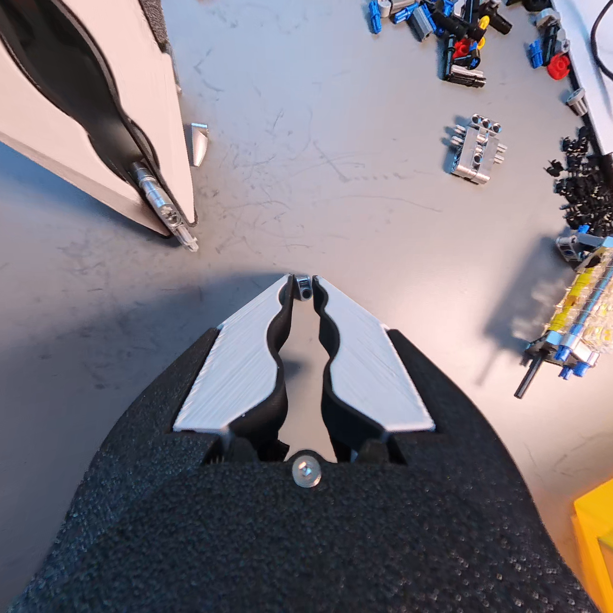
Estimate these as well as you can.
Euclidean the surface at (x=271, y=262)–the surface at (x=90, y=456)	5.7 inches.
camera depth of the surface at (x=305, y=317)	6.2 inches.
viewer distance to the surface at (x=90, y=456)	5.4 inches.
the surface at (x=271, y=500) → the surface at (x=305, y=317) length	4.5 inches.
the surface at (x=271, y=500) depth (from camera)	1.9 inches.
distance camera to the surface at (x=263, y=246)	6.1 inches.
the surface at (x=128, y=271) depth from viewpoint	5.6 inches.
